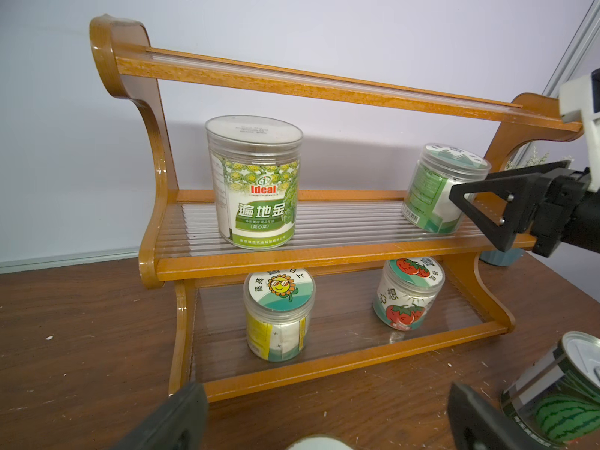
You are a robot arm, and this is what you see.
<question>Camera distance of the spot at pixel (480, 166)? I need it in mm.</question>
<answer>Roughly 283 millimetres from the viewpoint.</answer>
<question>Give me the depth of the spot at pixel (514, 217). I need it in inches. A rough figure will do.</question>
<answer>Roughly 8 inches.</answer>
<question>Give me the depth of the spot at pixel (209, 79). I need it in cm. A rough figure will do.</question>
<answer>Its depth is about 19 centimetres.</answer>
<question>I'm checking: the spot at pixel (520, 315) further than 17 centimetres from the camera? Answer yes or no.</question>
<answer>yes</answer>
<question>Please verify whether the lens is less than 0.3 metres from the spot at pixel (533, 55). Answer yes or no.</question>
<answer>no</answer>
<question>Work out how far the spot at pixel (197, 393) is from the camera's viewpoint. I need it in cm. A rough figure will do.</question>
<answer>Estimated at 8 centimetres.</answer>
